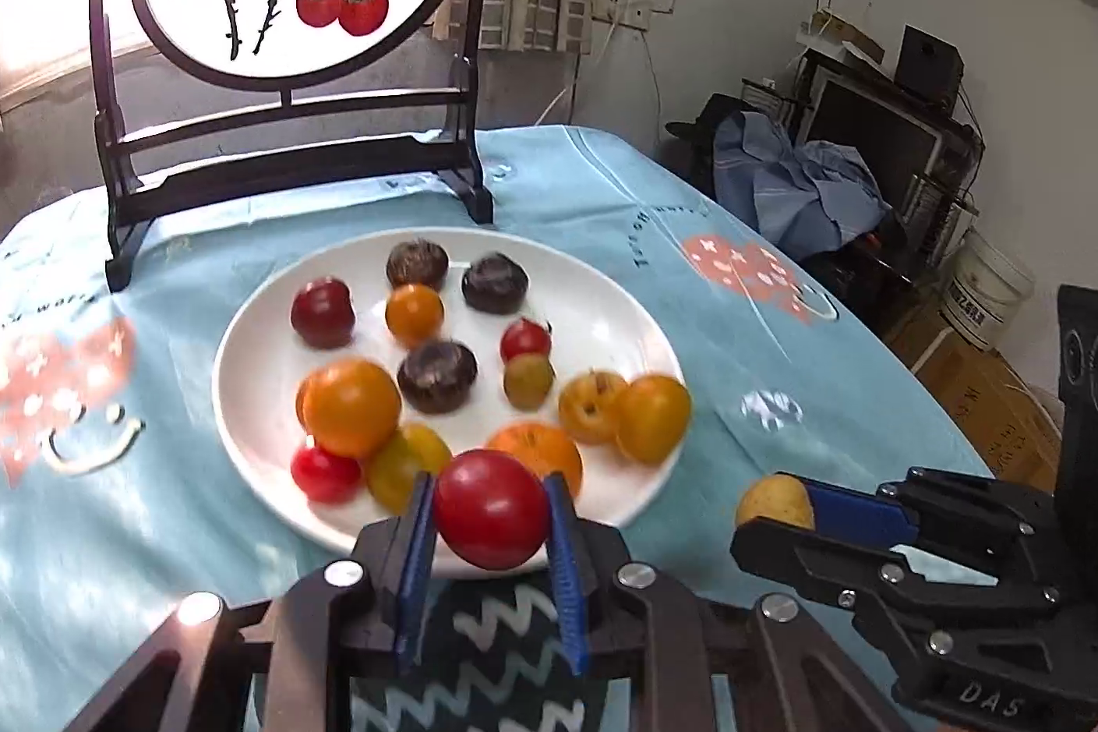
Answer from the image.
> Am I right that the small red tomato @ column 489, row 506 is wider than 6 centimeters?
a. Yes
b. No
b
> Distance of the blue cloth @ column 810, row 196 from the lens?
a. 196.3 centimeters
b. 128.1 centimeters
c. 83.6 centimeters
c
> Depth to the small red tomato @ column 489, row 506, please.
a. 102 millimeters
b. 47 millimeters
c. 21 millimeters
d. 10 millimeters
a
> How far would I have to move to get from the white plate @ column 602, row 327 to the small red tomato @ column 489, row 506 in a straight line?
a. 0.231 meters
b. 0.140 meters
a
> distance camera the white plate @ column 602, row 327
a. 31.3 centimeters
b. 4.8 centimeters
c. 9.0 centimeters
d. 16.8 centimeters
a
